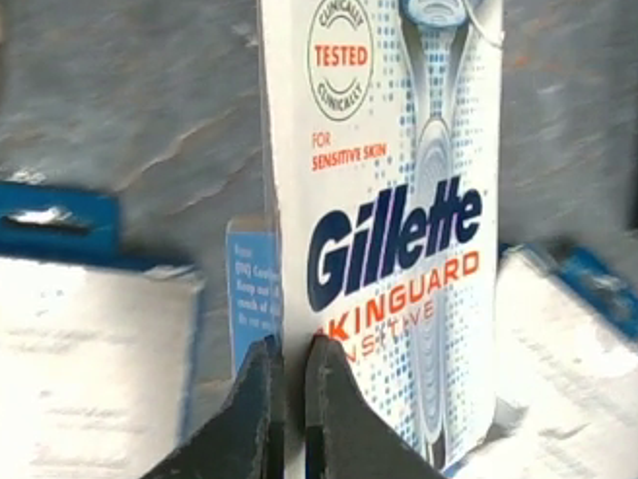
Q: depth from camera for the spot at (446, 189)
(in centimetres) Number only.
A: 18.1
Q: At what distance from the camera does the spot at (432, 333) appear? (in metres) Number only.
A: 0.183
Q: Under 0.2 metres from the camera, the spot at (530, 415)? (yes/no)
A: No
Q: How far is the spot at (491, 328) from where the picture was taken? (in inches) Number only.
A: 8.3
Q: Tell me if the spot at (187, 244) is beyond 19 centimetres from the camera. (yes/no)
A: Yes
